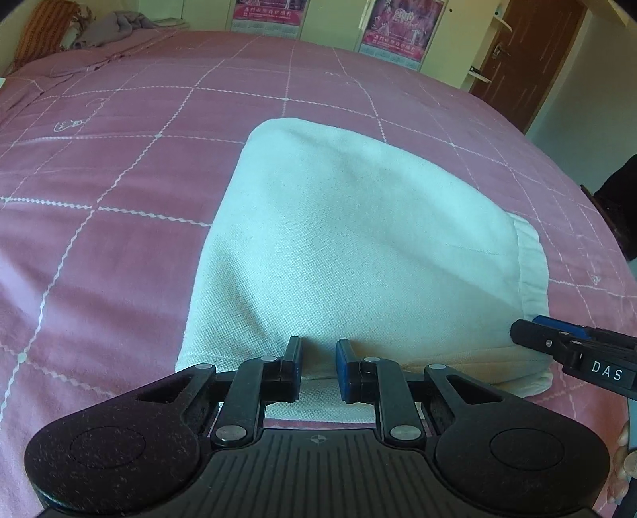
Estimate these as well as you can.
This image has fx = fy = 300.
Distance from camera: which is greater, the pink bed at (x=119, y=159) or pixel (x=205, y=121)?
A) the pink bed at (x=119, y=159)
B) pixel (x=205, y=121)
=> B
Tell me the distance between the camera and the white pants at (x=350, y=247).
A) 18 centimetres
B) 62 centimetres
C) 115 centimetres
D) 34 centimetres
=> A
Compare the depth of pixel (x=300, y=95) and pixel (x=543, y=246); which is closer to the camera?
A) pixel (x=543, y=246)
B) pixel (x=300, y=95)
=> A
